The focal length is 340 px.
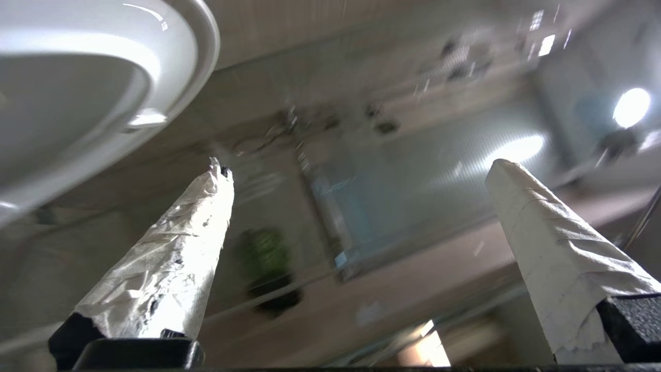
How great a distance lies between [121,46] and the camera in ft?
0.84

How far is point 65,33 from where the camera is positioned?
8.73 inches

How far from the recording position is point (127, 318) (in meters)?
0.07

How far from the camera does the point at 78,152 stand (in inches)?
14.07
